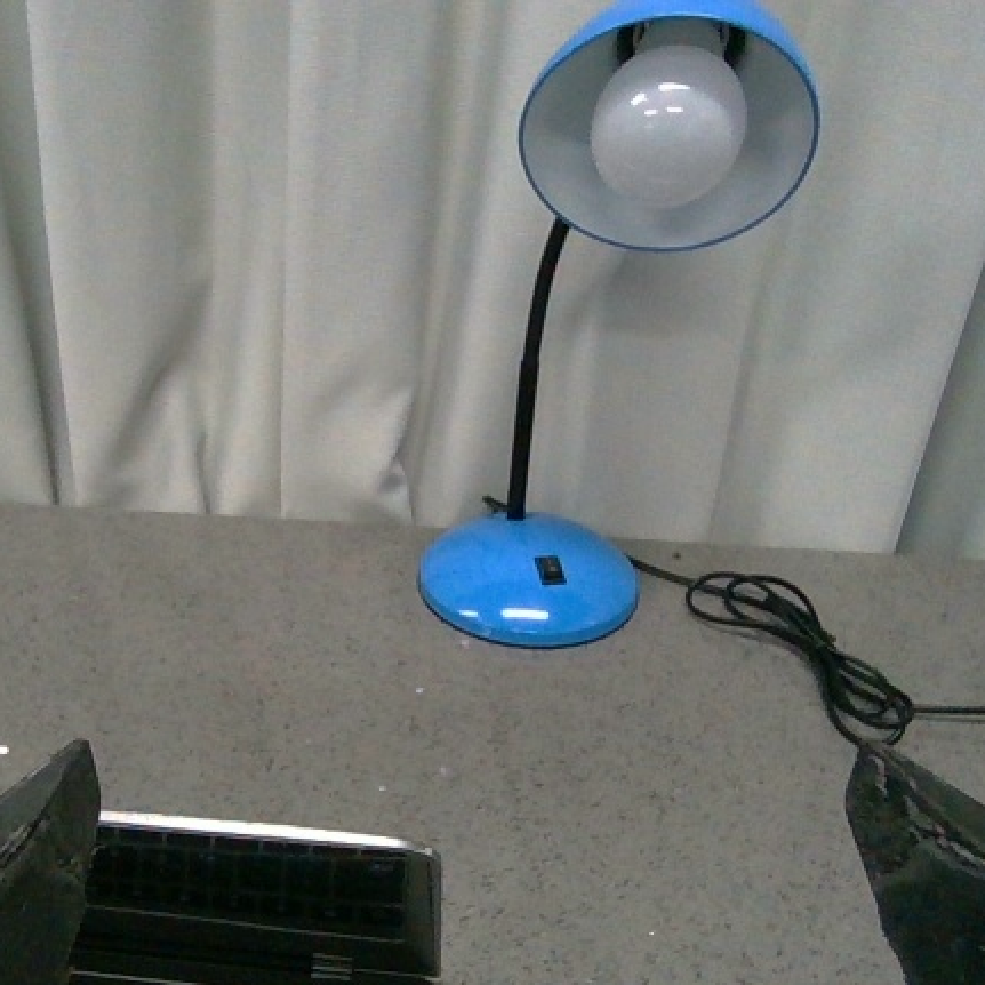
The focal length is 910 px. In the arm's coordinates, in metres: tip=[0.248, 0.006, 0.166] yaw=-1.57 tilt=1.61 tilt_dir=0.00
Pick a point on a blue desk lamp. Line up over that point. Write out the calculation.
Blue desk lamp: pixel (670, 124)
Where the gripper would land: below the picture
Offset right in the picture ≈ 0.108 m
Offset up in the picture ≈ 0.321 m
Picture right, in the arm's axes = (cos(yaw), sin(yaw)) = (cos(-1.57), sin(-1.57)) = (0.001, -1.000)
Picture up, in the arm's axes = (-sin(yaw), cos(yaw)) = (1.000, 0.001)
Move = offset right × picture right + offset up × picture up = 0.108 × (0.001, -1.000) + 0.321 × (1.000, 0.001) = (0.321, -0.108) m
New position = tip + move = (0.248, 0.006) + (0.321, -0.108) = (0.569, -0.102) m
Distance to move = √(0.321² + (-0.108)²) = 0.339 m
Already lined up (within 0.02 m)? 0.339 ≥ 0.02, so no
